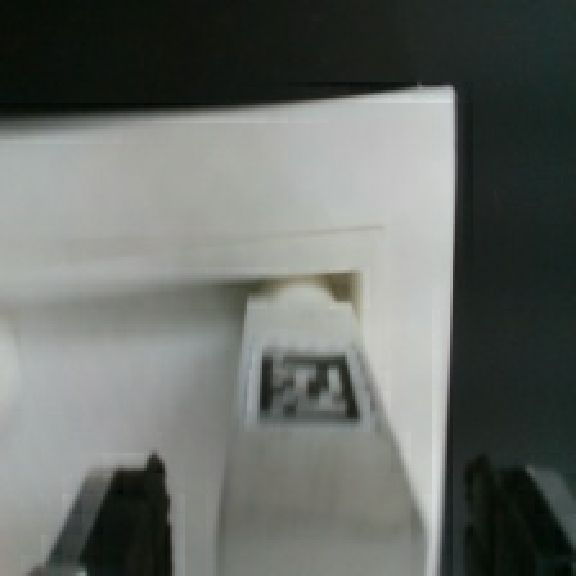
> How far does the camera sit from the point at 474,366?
Somewhere near 0.154 metres.
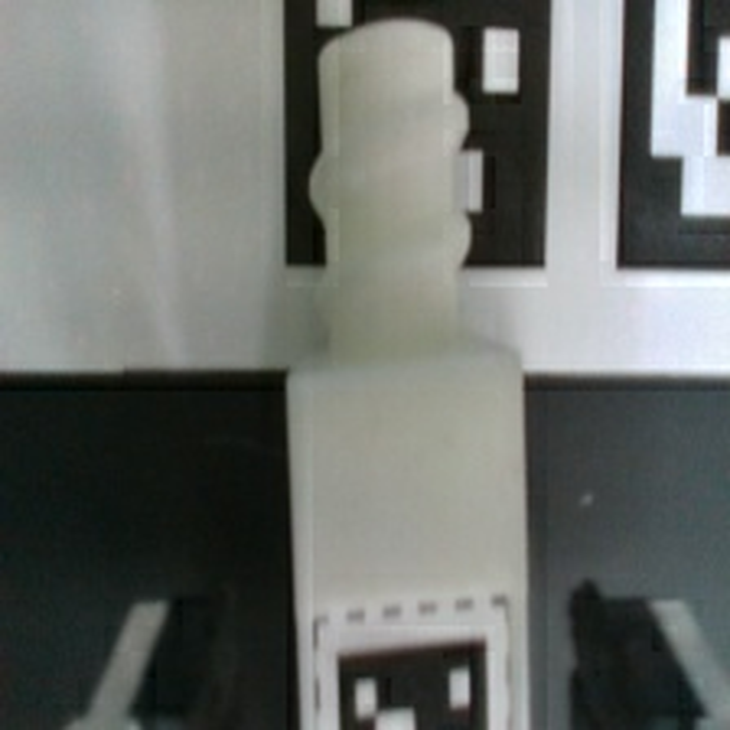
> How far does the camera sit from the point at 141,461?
Somewhere near 0.092 metres.
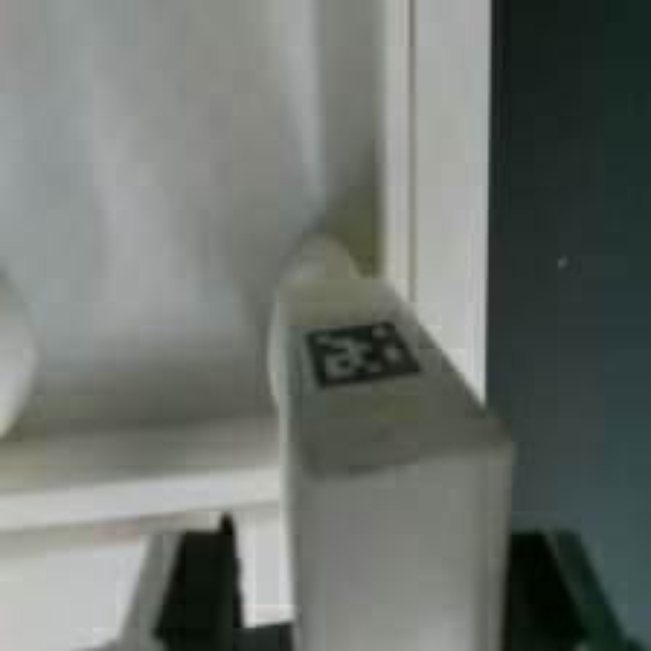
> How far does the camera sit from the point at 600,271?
Somewhere near 0.165 metres.
